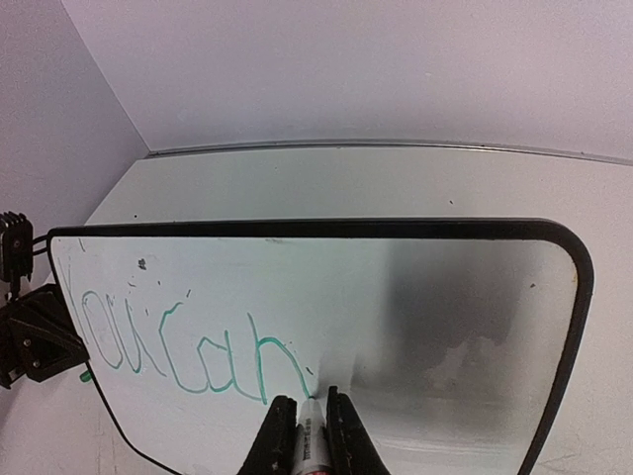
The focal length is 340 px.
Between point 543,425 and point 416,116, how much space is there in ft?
1.40

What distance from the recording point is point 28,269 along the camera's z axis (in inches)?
8.78

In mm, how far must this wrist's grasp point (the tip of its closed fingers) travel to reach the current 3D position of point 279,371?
44

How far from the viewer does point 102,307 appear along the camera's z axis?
182mm

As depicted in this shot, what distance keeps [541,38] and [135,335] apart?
481 mm

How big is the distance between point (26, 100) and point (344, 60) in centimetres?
56.4

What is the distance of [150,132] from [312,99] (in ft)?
1.32

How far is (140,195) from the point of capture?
569mm

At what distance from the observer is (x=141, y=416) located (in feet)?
0.68

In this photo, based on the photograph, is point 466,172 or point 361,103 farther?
point 361,103

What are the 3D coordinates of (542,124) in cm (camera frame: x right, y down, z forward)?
(31.1, -15.3, 36.4)

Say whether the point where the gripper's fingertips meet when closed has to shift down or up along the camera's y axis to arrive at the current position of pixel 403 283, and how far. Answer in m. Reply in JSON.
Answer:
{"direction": "up", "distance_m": 0.037}

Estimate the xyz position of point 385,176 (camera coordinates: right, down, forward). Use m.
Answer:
(0.095, -0.078, 0.414)

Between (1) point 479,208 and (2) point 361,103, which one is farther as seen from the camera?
(2) point 361,103

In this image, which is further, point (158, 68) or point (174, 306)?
point (158, 68)

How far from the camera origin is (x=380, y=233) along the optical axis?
0.10m

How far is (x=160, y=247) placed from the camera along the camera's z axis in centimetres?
14.2

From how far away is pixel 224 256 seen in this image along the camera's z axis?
0.13 meters

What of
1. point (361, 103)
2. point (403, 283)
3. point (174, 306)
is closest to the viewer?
point (403, 283)

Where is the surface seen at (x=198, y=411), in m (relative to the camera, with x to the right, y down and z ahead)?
(-0.063, 0.098, 0.171)

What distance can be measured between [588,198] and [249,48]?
495 mm

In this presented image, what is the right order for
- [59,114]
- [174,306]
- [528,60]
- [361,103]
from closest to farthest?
[174,306]
[528,60]
[361,103]
[59,114]

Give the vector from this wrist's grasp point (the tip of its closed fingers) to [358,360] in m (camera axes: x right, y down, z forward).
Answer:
(0.016, -0.007, 0.024)

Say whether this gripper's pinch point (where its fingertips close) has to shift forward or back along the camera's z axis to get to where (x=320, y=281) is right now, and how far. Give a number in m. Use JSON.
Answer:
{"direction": "forward", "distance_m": 0.020}

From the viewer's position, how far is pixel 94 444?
10.76 inches

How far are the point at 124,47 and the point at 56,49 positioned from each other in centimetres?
15.1

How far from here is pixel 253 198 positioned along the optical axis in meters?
0.46
